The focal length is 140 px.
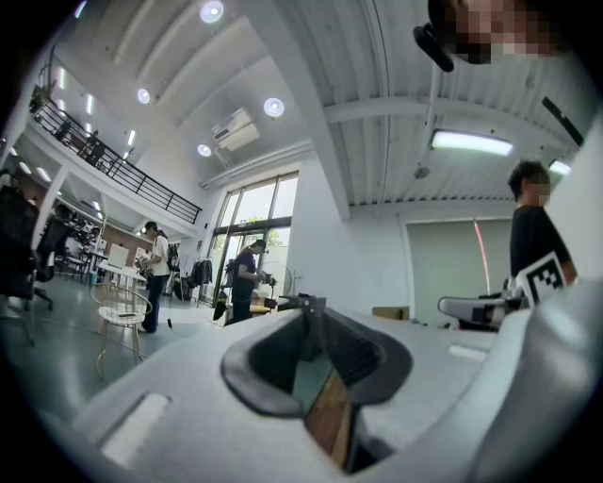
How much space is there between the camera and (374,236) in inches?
96.33

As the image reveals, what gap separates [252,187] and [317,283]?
12.622ft

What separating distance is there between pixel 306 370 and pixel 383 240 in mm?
2296

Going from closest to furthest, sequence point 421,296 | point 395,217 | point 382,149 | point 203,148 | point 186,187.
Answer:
point 382,149 → point 421,296 → point 395,217 → point 203,148 → point 186,187

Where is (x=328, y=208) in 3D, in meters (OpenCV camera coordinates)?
(0.450, -0.649, 2.944)

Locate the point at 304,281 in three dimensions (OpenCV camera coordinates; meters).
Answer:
(-0.040, 0.794, 2.572)

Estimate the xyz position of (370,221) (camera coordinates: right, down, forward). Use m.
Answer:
(1.206, -0.333, 2.557)

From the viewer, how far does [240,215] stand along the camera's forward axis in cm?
426.9

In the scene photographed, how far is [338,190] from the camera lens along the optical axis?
1.95 meters

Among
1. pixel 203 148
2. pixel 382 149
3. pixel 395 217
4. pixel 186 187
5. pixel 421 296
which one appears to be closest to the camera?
pixel 382 149

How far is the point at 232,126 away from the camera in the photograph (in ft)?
9.77

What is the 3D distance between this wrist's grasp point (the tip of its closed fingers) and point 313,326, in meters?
1.87

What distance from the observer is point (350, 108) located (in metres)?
0.97

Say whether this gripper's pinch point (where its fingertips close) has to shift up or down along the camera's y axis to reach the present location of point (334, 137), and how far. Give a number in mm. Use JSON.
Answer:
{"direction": "up", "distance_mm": 1184}

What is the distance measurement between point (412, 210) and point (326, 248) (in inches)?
71.43

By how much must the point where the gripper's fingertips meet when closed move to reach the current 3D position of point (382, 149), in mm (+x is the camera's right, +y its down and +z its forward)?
(925, -1152, 1353)

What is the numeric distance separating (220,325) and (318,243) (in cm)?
246.5

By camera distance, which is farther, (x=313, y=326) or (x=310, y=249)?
(x=310, y=249)

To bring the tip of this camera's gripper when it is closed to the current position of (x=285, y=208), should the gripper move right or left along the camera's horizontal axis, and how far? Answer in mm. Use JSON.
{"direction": "left", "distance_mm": 563}

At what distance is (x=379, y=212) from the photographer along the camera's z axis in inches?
97.21

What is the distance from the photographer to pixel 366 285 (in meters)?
2.21

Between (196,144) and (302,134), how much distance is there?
383.1 centimetres

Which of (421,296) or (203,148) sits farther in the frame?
(203,148)

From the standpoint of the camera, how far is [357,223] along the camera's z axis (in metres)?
2.63

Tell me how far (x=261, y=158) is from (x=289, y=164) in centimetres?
93.2

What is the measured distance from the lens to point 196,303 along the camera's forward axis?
3361 millimetres

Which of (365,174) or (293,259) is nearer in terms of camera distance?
(365,174)
